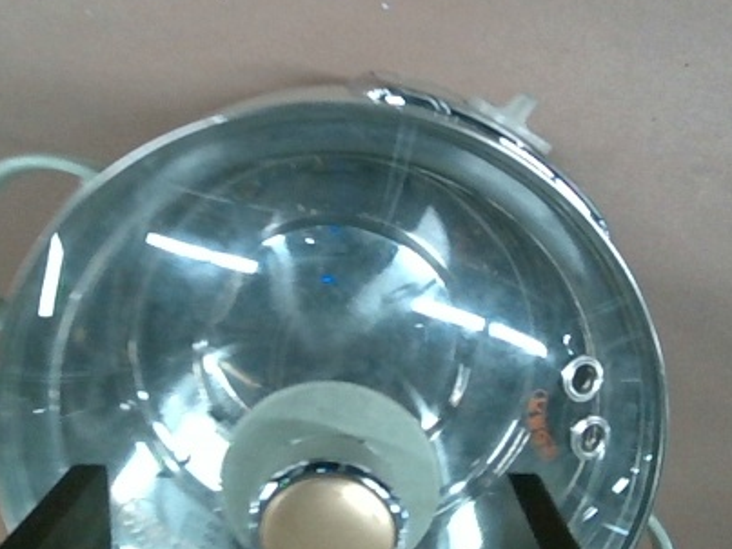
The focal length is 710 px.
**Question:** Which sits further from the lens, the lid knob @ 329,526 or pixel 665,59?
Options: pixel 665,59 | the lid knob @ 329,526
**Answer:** pixel 665,59

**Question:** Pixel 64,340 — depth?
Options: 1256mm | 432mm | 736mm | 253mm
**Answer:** 253mm

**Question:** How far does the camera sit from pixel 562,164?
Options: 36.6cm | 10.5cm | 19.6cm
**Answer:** 36.6cm

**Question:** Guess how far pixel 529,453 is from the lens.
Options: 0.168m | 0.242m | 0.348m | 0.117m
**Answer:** 0.242m

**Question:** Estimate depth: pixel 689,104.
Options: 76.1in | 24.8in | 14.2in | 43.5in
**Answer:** 14.2in

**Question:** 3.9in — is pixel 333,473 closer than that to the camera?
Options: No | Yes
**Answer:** No

